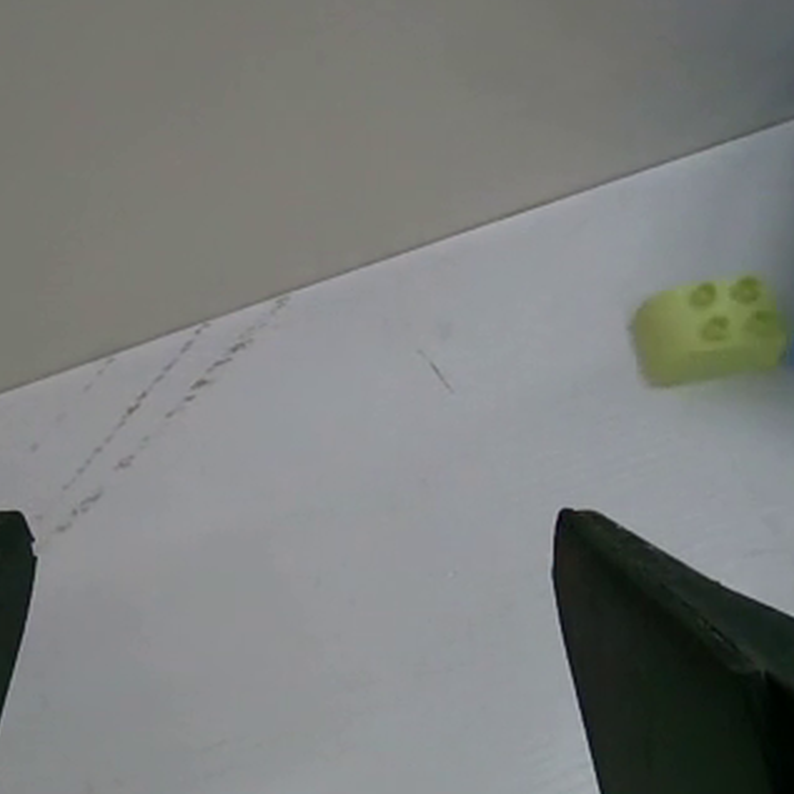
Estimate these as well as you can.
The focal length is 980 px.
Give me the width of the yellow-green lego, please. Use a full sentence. The real-world width of the yellow-green lego is close to 3.7 centimeters.
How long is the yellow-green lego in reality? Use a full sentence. The length of the yellow-green lego is about 5.3 centimeters.
